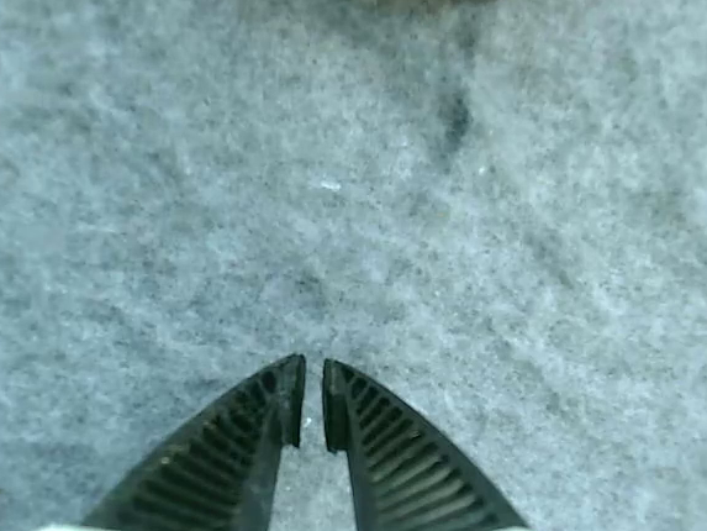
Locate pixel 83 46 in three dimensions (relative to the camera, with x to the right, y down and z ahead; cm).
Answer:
(-6.4, -5.1, 13.2)

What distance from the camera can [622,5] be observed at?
0.154m

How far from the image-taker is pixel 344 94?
140mm

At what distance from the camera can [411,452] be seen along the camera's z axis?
0.305 ft

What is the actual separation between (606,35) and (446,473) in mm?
127

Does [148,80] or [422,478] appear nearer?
[422,478]

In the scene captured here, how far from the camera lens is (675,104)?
15.3cm

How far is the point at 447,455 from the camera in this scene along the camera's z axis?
92 millimetres

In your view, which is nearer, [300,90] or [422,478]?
[422,478]

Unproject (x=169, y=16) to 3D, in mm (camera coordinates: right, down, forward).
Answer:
(-44, -60, 136)

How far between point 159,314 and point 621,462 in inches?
4.69

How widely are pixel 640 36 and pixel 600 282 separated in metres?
0.069

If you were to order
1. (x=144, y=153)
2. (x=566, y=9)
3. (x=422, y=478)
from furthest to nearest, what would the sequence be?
(x=566, y=9), (x=144, y=153), (x=422, y=478)

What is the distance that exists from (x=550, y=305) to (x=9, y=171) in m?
0.133

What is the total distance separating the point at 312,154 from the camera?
0.137m

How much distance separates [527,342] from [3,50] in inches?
5.63

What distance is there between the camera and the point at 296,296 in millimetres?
133

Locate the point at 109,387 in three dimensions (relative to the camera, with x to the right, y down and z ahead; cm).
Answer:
(-5.5, 2.7, 12.5)

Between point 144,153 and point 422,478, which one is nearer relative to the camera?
point 422,478

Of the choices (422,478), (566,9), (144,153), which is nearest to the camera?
(422,478)

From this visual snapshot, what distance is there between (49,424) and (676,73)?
181 mm

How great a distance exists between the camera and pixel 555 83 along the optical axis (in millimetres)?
149

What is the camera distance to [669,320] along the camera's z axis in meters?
0.146
